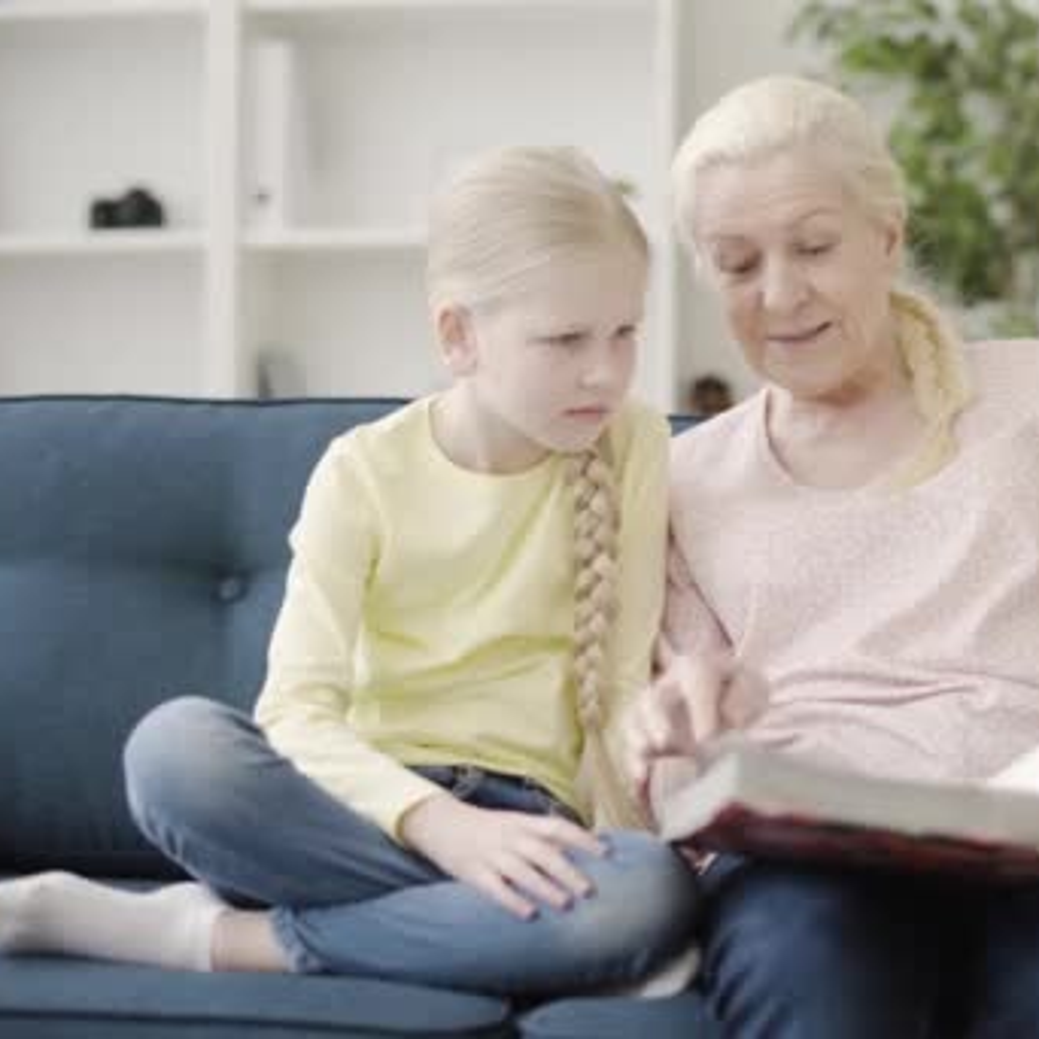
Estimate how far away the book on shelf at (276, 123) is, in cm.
369.7
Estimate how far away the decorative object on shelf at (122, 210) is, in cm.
380.5
